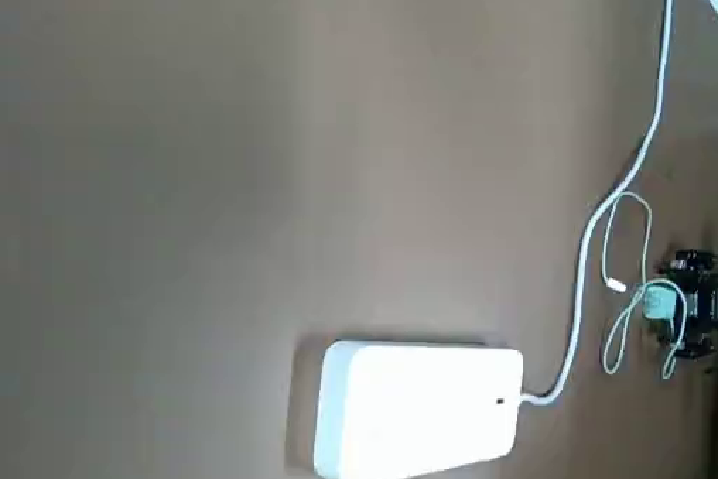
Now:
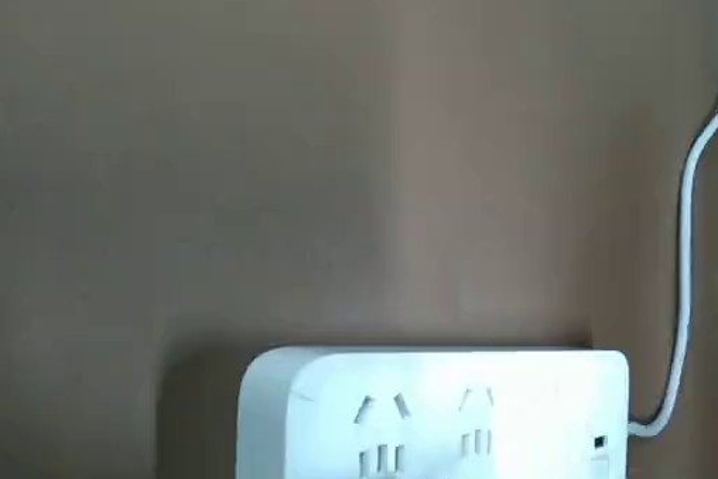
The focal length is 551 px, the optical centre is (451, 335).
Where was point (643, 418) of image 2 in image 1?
[539, 393]
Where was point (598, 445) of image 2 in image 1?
[498, 403]
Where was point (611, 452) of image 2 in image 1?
[506, 408]
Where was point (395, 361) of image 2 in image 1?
[393, 350]
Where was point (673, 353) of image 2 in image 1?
[565, 352]
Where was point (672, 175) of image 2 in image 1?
[574, 234]
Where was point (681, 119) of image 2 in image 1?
[586, 195]
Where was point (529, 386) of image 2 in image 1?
[458, 366]
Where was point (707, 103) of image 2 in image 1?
[609, 181]
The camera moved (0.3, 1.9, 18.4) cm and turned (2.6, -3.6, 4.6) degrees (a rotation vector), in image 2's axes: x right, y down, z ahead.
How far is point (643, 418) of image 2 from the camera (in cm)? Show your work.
Match in image 1: (539, 393)
Lens distortion: small
With the camera's turn undone = (539, 393) rotated by (-2.6, 3.6, -4.6) degrees = (581, 410)
Parallax in x = 581 - 643 = -62 px
Pixels from centre = 581 - 451 = 130 px
Depth = (focal length * move right - pixels from centre * move ahead) / parallax = (551 * 0.3 - 130 * 18.4) / (-62) = (165.3 - 2392) / (-62) = -2226.7 / (-62) = 35.9 cm
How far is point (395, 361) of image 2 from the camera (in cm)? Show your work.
Match in image 1: (393, 350)
Lens distortion: small
With the camera's turn undone = (393, 350) rotated by (-2.6, 3.6, -4.6) degrees = (430, 378)
Parallax in x = 430 - 395 = 35 px
Pixels from centre = 430 - 451 = -21 px
Depth = (focal length * move right - pixels from centre * move ahead) / parallax = (551 * 0.3 - (-21) * 18.4) / 35 = (165.3 - (-386.4)) / 35 = 551.7 / 35 = 15.8 cm
